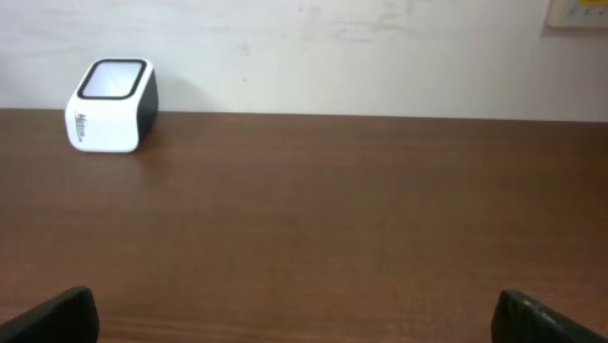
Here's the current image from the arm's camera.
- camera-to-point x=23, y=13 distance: 55.8 cm
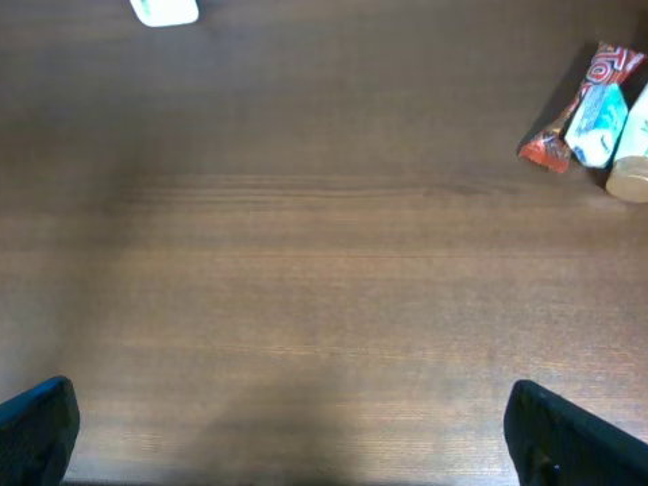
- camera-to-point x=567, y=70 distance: 54.4 cm
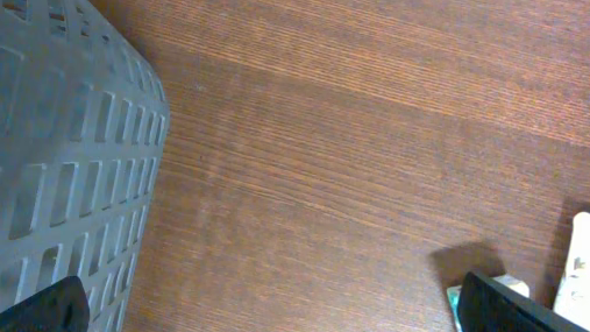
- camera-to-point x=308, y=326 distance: 32.2 cm
